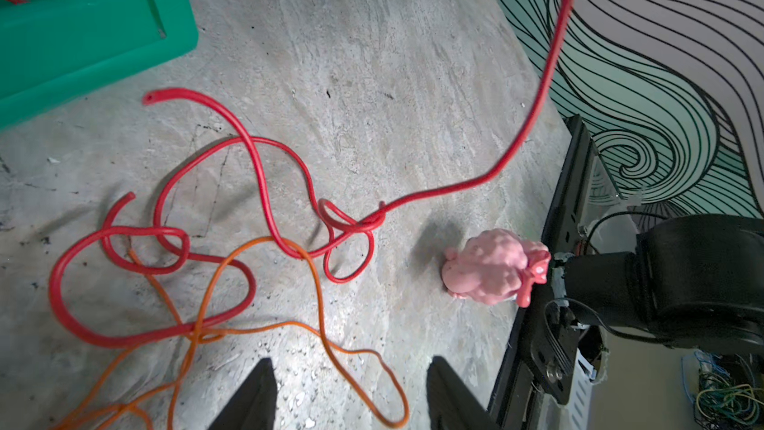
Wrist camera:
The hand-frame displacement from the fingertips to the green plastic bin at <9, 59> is 10 centimeters to the left, 8 centimeters up and 4 centimeters forward.
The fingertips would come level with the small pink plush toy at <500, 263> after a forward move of 9 centimeters.
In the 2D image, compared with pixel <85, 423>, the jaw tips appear higher.
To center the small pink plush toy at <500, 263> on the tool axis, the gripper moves 10 centimeters to the right and 3 centimeters down.
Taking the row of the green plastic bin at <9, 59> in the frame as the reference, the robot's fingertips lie below it.
